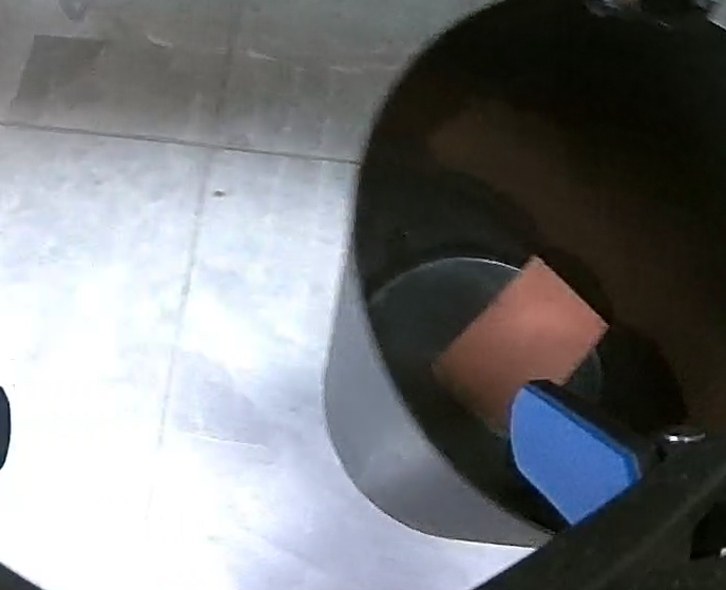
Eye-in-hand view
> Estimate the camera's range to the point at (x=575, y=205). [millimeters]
455 mm
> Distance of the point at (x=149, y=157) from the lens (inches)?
21.7 in
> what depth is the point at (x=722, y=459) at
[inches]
3.6 in
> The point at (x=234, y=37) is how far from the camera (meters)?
0.591 m
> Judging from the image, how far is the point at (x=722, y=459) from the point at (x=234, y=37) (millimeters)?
566 mm
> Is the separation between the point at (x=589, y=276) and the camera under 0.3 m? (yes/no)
no
